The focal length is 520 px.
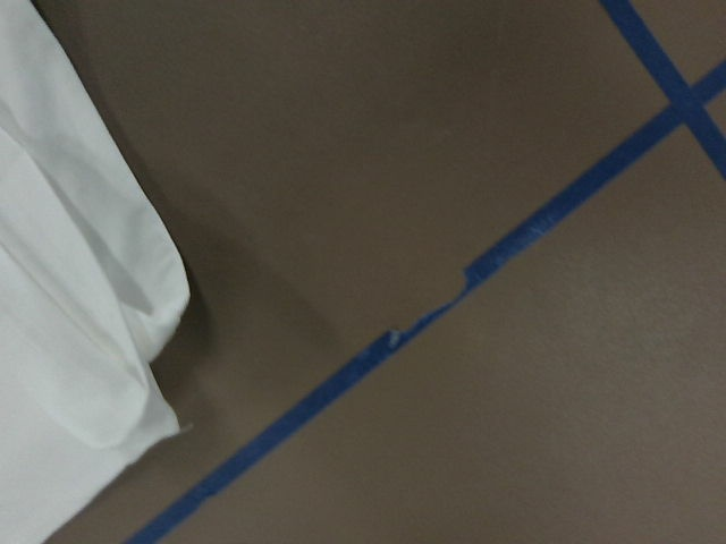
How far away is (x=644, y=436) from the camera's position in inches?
9.61

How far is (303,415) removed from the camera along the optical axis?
246 millimetres

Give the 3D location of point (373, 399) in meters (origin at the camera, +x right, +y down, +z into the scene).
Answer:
(0.004, 0.060, 0.244)

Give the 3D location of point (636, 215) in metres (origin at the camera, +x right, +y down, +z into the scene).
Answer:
(0.120, -0.024, 0.232)

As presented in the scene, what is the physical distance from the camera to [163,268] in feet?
0.775

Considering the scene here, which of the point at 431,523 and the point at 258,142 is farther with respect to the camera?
the point at 431,523

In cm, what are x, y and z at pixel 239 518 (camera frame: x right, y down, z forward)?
(-6.0, 12.0, 25.3)

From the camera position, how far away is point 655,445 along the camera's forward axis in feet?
0.803

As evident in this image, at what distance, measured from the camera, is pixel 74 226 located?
0.768ft

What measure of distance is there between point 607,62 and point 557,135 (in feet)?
0.119

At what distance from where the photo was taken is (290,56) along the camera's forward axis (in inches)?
8.87

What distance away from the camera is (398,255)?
0.235 metres

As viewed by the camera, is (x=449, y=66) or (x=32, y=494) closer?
(x=449, y=66)

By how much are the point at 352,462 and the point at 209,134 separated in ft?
0.539

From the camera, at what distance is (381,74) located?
0.226 metres

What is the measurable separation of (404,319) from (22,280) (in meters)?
0.172

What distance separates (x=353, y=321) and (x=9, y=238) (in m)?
0.158

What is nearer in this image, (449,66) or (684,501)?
(449,66)

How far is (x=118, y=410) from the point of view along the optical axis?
0.781ft

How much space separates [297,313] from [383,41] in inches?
4.91
